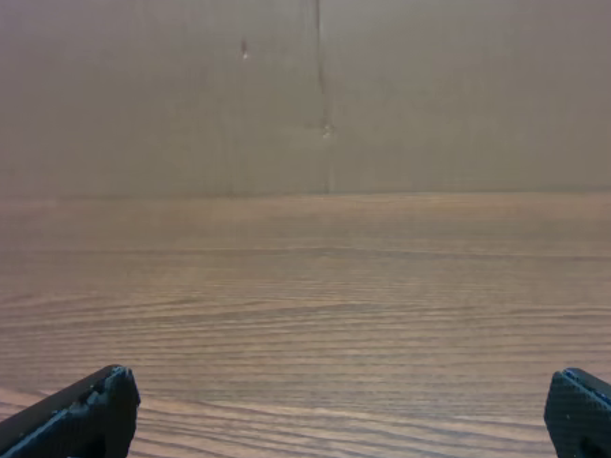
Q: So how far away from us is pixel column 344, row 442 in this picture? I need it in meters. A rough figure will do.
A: Pixel column 344, row 442 sits about 0.29 m away.
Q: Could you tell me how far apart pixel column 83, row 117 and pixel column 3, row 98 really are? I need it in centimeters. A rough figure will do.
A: Approximately 13 cm.
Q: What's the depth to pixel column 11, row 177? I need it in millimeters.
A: Maybe 749 mm.
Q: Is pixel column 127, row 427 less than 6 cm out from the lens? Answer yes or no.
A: No
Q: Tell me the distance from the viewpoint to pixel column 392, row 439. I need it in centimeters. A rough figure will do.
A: Its depth is about 28 cm.
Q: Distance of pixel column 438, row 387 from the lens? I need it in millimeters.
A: It's 313 mm away.
